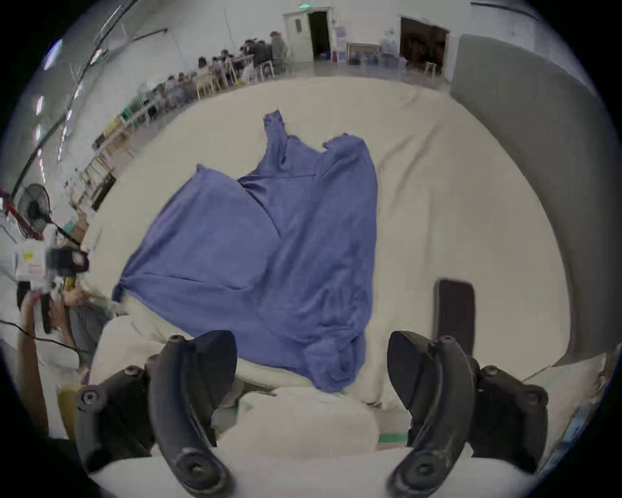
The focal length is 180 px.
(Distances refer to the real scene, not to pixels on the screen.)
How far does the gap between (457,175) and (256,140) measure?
0.54 meters

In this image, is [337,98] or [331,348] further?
[337,98]

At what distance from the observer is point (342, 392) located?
19.0cm

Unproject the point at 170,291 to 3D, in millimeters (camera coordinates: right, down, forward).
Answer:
(-257, 77, 268)

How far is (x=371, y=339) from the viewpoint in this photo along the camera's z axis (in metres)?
0.21

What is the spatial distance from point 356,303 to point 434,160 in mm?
392

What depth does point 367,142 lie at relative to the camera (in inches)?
15.59

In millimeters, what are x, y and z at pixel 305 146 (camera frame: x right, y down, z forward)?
(-14, -238, 386)

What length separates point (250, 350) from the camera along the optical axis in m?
0.22

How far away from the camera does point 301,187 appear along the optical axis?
0.33m

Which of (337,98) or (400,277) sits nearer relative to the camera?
(400,277)

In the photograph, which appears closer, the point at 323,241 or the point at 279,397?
the point at 279,397

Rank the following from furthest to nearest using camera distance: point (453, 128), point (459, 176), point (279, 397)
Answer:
point (453, 128)
point (459, 176)
point (279, 397)

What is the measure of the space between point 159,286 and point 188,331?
118 millimetres

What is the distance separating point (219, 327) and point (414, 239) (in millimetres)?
331

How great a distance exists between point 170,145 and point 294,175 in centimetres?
77.5

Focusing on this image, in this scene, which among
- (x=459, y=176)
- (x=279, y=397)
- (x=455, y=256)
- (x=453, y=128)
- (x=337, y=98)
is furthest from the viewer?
(x=337, y=98)

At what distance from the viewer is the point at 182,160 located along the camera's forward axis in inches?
19.64

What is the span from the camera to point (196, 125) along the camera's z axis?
0.67m

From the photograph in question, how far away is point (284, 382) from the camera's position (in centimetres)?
20.0

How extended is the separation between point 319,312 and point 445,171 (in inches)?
16.15

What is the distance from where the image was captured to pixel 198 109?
0.89 metres

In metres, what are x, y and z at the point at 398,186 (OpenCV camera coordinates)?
(0.169, -0.119, 0.316)
